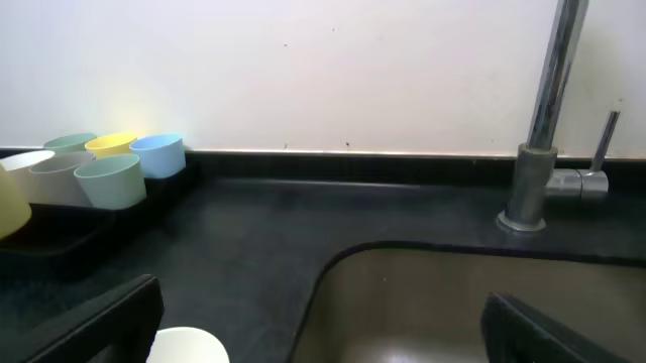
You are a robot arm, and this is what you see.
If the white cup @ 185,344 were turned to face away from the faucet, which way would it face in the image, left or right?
Left
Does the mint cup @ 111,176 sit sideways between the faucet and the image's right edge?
No
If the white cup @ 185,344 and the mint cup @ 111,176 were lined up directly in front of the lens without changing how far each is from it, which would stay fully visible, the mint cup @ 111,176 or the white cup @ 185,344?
The white cup
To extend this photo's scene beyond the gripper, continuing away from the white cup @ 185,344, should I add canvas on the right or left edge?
Right
